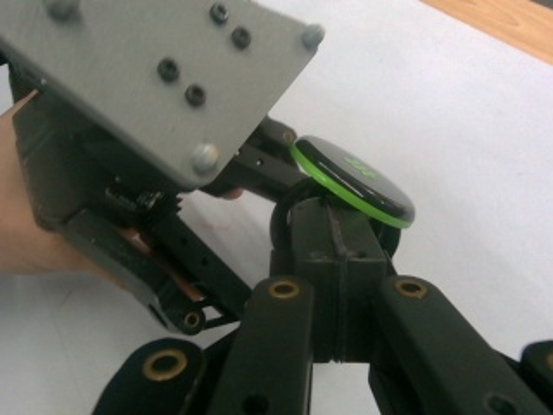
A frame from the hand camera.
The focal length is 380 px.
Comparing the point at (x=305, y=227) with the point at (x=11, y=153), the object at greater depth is the point at (x=11, y=153).
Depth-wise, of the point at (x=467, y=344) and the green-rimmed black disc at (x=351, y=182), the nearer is the point at (x=467, y=344).
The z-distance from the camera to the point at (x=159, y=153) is 6 cm.
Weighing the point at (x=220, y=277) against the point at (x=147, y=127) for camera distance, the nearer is the point at (x=147, y=127).
